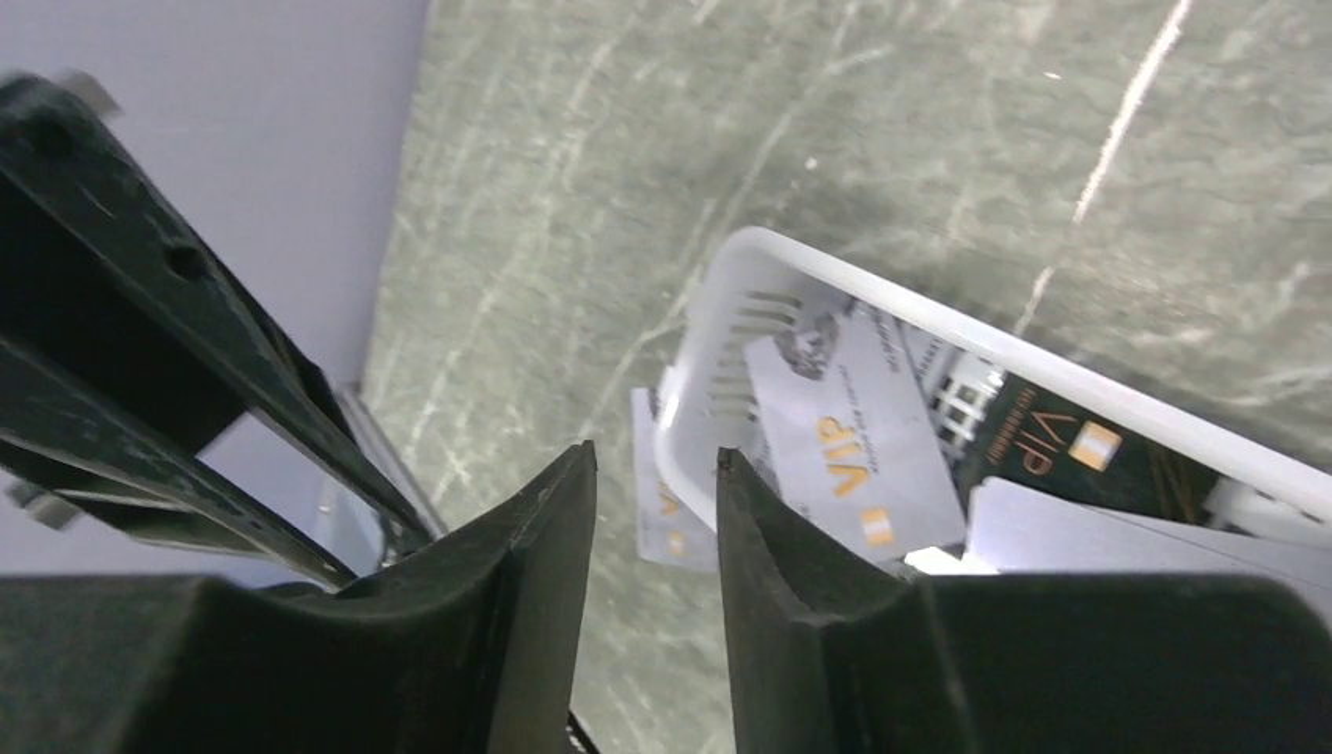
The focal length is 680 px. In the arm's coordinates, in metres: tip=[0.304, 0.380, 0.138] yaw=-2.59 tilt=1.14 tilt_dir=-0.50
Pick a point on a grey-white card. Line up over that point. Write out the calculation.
Grey-white card: pixel (858, 459)
Where the gripper would land: (909, 439)
Error right in the picture ≈ -0.014 m
Error up in the picture ≈ -0.006 m
Picture right, in the arm's axes = (cos(yaw), sin(yaw)) = (cos(-2.59), sin(-2.59)) = (-0.852, -0.524)
Picture up, in the arm's axes = (-sin(yaw), cos(yaw)) = (0.524, -0.852)
Move = error right × picture right + error up × picture up = -0.014 × (-0.852, -0.524) + (-0.006) × (0.524, -0.852) = (0.009, 0.012) m
Target = tip + move = (0.304, 0.380) + (0.009, 0.012) = (0.313, 0.392) m
Length of the move = √(0.009² + 0.012²) = 0.015 m
Lined up to begin with (within 0.02 m)? 0.015 < 0.02, so yes
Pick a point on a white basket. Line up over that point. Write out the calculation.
White basket: pixel (770, 275)
Where the gripper would land: (909, 439)
Error right in the picture ≈ -0.048 m
Error up in the picture ≈ 0.059 m
Picture right, in the arm's axes = (cos(yaw), sin(yaw)) = (cos(-2.59), sin(-2.59)) = (-0.852, -0.524)
Picture up, in the arm's axes = (-sin(yaw), cos(yaw)) = (0.524, -0.852)
Move = error right × picture right + error up × picture up = -0.048 × (-0.852, -0.524) + 0.059 × (0.524, -0.852) = (0.072, -0.025) m
Target = tip + move = (0.304, 0.380) + (0.072, -0.025) = (0.376, 0.355) m
Length of the move = √(0.072² + (-0.025)²) = 0.076 m
Lined up to begin with (within 0.02 m)? 0.076 ≥ 0.02, so no
